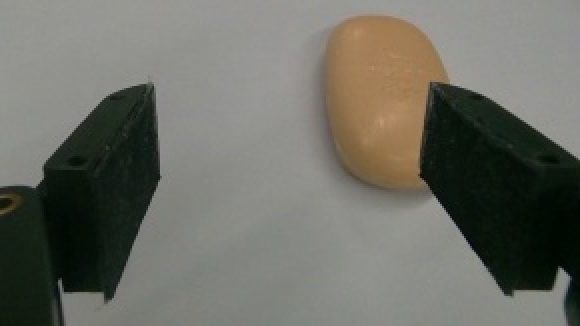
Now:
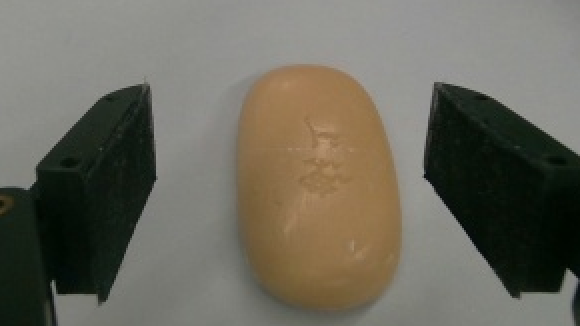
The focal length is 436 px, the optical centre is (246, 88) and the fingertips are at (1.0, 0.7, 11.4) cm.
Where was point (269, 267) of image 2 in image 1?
[354, 151]
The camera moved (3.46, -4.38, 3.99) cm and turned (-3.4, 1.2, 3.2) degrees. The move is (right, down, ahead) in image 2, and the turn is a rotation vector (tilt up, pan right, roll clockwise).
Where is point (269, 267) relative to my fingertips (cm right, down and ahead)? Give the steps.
Match in image 1: (354, 151)
Lens distortion: small
With the camera's turn undone = (354, 151) rotated by (3.4, -1.2, -3.2) degrees = (346, 119)
Parallax in y = 119 - 267 = -148 px
Pixels from centre = 119 - 88 = 31 px
Depth = (focal length * move down - pixels from centre * move ahead) / parallax = (436 * (-4.38) - 31 * 3.99) / (-148) = (-1909.68 - 123.69) / (-148) = -2033.37 / (-148) = 13.7 cm
Right of the camera = (x - centre x) * depth / focal length = (269 - 246) * 13.7 / 436 = 0.7 cm
Down from the camera = (y - centre y) * depth / focal length = (267 - 88) * 13.7 / 436 = 5.6 cm
From the fingertips = (right, down, depth) - fingertips = (0.7, 5.6, 13.7) - (1.0, 0.7, 11.4) = (-0.3, 4.9, 2.3) cm
Is that point where the fingertips would close? no
